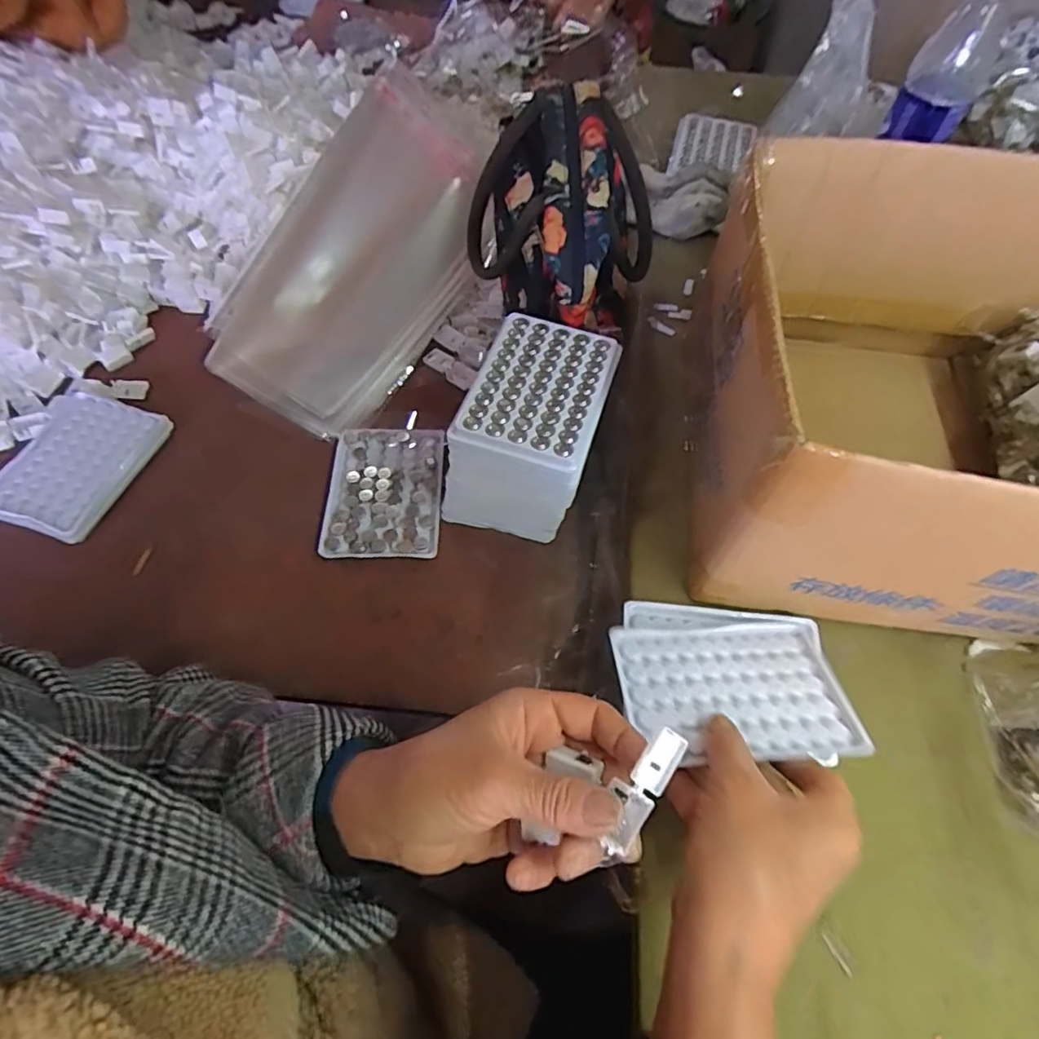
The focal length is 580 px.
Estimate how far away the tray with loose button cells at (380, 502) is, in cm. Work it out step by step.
Edges: (380, 429), (380, 559)
Physical size ≈ 11.0 cm
Size in pixels = 559 − 429 = 130 px
Distance = focal length × physical size ÷ size in pixels = 580 × 11.0 ÷ 130 = 49.1 cm
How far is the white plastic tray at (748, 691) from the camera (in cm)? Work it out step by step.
Edges: (622, 703), (846, 694)
Physical size ≈ 13.6 cm
Size in pixels = √((846 − 622)² + (703 − 694)²) = 224 px
Distance = focal length × physical size ÷ size in pixels = 580 × 13.6 ÷ 224 = 35.2 cm
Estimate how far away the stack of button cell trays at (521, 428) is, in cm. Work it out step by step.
Edges: (556, 323), (489, 530)
Physical size ≈ 16.9 cm
Size in pixels = √((556 − 489)² + (530 − 323)²) = 218 px
Distance = focal length × physical size ÷ size in pixels = 580 × 16.9 ÷ 218 = 45.0 cm
